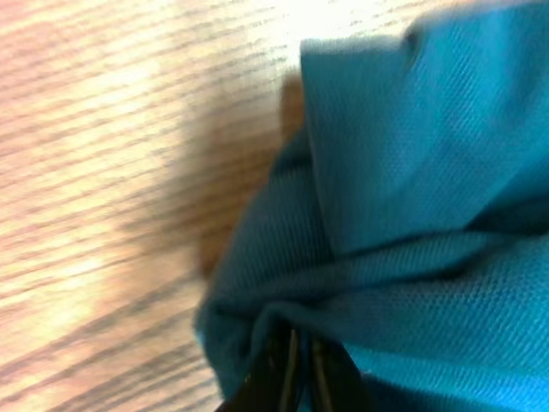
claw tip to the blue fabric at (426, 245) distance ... 39 millimetres
